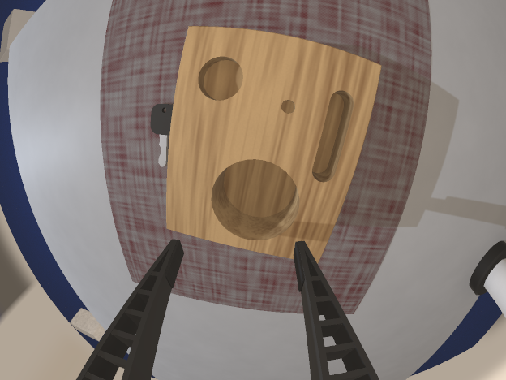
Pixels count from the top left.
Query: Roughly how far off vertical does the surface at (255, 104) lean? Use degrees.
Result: 90°.
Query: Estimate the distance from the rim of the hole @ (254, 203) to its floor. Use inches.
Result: 1.1 in.
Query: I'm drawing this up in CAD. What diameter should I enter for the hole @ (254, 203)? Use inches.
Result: 1.8 in.
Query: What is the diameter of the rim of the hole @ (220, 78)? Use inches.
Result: 0.8 in.
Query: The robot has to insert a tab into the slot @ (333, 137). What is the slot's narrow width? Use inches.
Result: 0.5 in.
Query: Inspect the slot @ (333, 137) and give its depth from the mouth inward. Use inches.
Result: 0.6 in.
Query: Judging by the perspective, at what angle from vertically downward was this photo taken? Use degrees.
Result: 22°.
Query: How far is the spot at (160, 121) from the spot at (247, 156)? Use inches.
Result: 3.4 in.
